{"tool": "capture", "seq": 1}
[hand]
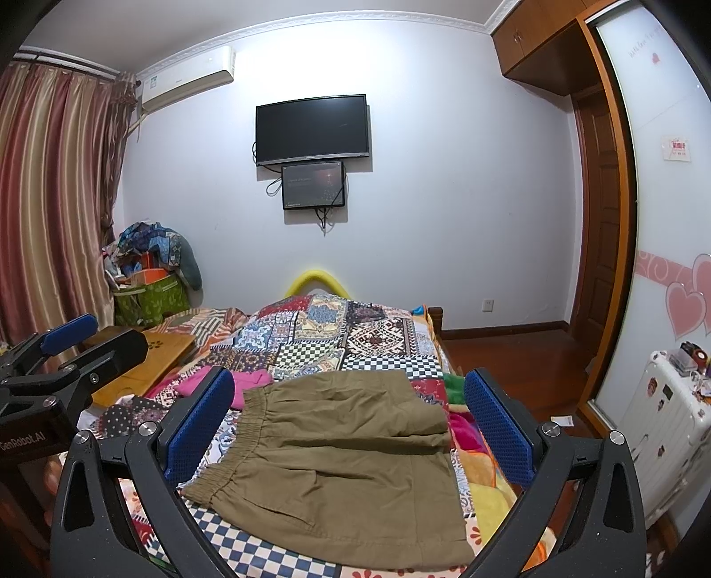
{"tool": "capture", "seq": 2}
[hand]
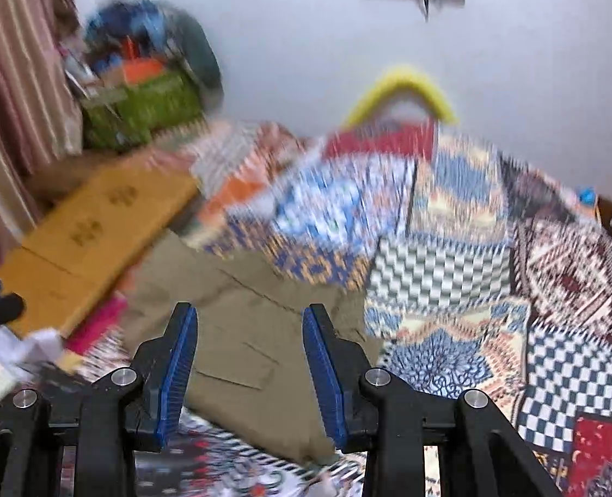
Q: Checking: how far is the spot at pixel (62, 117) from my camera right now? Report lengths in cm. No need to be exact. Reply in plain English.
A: The spot at pixel (62, 117) sits about 119 cm away.
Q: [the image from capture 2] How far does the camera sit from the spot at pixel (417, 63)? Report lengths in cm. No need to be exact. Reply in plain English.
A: It's roughly 115 cm from the lens.
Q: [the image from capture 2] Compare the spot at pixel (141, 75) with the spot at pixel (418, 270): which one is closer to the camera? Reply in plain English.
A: Going with the spot at pixel (418, 270).
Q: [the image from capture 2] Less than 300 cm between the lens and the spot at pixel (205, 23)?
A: yes
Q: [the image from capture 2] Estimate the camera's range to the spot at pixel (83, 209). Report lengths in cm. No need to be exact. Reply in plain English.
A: Around 67 cm.
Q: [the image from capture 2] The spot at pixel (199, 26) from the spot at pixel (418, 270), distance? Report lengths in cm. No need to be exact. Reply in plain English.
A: Best guess: 143 cm.
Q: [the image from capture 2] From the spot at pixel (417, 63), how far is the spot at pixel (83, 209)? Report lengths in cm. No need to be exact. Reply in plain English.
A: Close to 128 cm.
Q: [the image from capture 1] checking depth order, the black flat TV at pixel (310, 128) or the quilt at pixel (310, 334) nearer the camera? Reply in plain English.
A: The quilt, by the look of it.
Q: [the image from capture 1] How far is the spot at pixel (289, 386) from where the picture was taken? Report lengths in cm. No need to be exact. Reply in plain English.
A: The spot at pixel (289, 386) sits about 57 cm away.
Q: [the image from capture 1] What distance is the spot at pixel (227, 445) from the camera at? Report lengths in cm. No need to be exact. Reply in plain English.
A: Somewhere near 42 cm.
